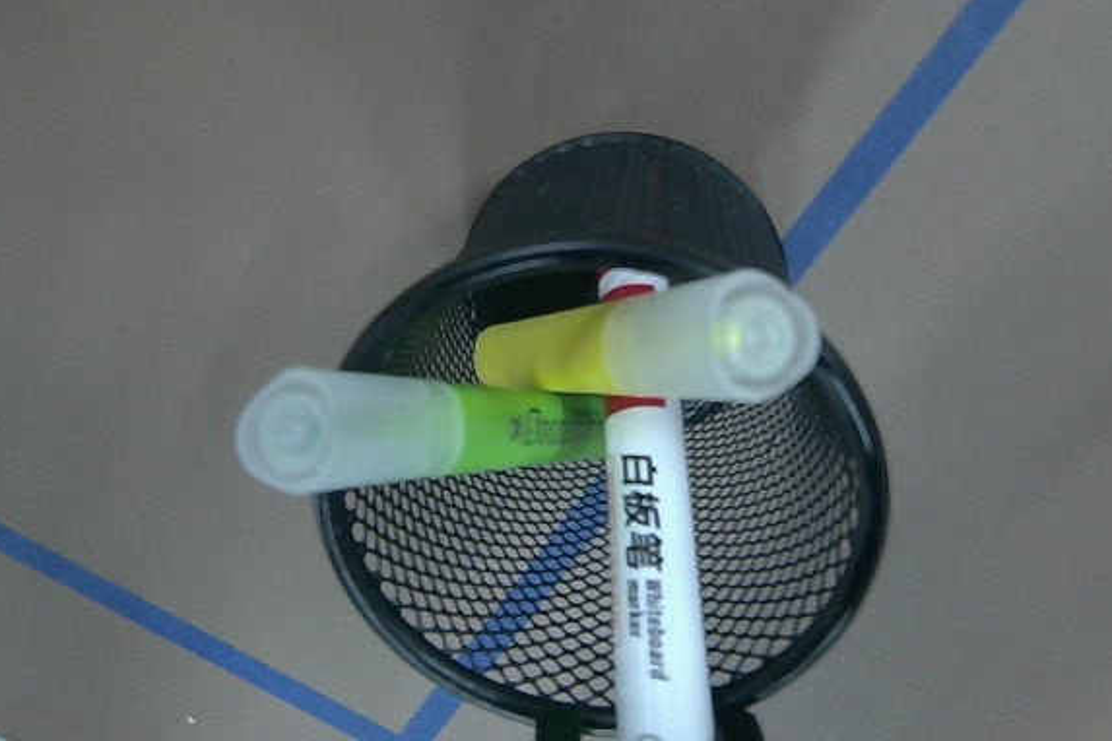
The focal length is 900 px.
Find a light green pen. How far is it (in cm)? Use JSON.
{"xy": [323, 429], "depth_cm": 11.5}
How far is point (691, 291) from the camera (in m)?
0.118
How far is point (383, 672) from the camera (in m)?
0.279
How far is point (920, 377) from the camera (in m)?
0.230
